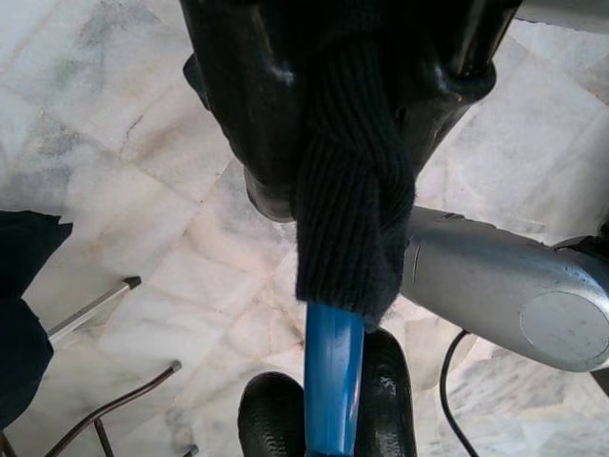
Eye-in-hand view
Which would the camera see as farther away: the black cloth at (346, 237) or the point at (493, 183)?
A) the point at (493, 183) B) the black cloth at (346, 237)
A) the point at (493, 183)
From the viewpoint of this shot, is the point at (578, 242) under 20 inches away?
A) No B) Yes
B) Yes
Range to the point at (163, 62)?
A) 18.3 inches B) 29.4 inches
B) 29.4 inches
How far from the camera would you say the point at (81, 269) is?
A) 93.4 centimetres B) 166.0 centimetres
A) 93.4 centimetres
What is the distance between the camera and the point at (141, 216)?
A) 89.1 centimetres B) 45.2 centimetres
A) 89.1 centimetres
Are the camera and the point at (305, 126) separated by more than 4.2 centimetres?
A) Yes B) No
A) Yes
